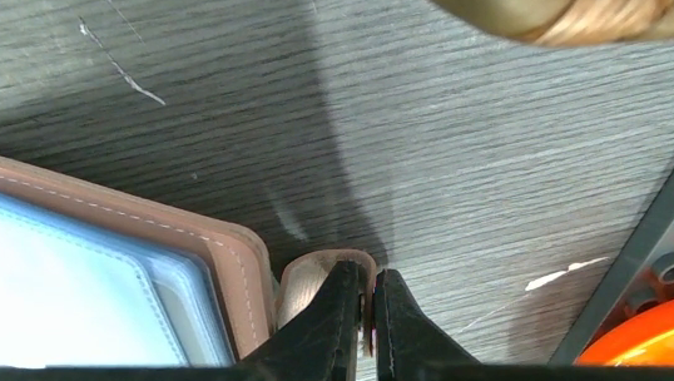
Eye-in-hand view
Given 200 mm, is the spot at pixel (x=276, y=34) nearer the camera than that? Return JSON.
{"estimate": true}
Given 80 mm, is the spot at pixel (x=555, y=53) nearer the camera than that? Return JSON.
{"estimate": false}
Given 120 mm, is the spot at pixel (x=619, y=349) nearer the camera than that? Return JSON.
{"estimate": false}
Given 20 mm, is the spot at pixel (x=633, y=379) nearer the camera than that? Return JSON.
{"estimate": false}
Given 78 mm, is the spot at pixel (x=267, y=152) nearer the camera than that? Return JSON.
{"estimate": false}
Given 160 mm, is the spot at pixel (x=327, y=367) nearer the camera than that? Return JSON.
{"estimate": true}
